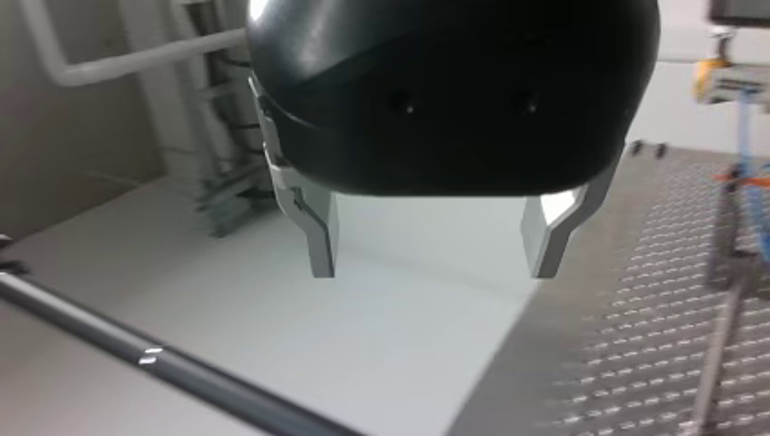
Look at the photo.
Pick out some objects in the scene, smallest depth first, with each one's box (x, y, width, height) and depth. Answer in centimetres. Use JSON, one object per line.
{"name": "perforated metal sheet", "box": [452, 151, 318, 285], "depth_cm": 40.3}
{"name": "black metal rod", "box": [0, 272, 360, 164], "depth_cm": 40.5}
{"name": "white pipe", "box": [20, 0, 225, 87], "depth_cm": 161.9}
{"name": "gray metal frame", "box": [162, 7, 105, 231], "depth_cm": 201.5}

